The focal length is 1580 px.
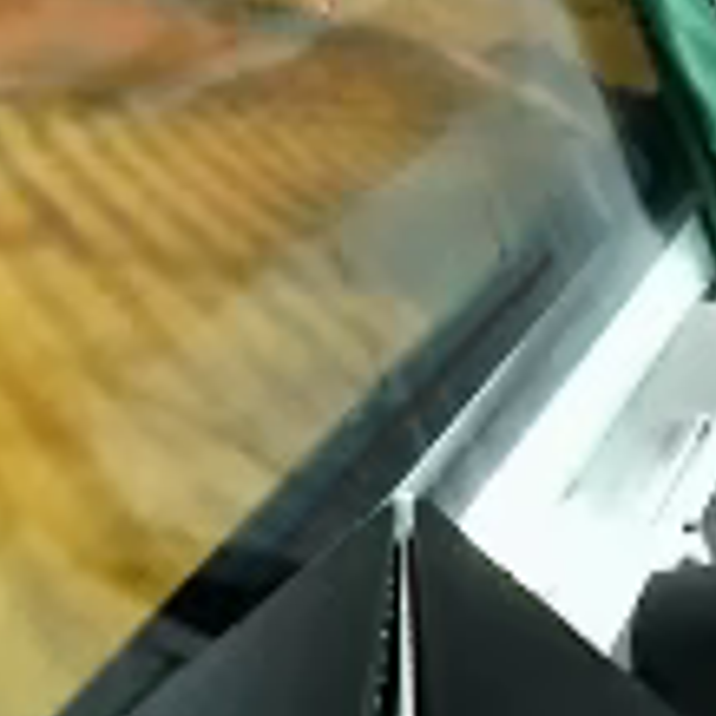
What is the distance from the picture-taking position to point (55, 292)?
0.532 metres

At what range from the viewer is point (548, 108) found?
842 mm

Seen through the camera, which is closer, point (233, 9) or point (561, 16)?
point (233, 9)

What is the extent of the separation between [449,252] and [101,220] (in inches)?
8.90

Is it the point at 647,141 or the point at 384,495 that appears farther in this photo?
the point at 647,141

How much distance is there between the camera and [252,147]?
63.0cm

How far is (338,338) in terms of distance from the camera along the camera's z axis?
658mm

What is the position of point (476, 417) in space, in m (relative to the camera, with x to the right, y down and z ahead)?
(0.055, 0.027, 0.733)

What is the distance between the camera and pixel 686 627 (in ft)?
2.397

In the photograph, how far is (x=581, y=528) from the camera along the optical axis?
2.532 ft

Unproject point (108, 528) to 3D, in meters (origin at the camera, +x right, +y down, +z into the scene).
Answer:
(-0.084, 0.057, 0.535)

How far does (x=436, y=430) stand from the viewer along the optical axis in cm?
70.8

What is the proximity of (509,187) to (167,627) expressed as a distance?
33.5cm

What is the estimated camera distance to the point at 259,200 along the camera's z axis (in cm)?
62.8

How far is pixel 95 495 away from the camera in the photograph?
0.533m

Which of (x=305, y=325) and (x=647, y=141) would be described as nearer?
(x=305, y=325)

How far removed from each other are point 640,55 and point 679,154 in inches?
2.60

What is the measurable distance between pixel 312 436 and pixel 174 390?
80 millimetres

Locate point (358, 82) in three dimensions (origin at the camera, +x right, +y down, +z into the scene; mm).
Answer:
(0, -123, 698)

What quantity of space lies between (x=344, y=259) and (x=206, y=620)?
6.94 inches

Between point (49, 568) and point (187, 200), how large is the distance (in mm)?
155
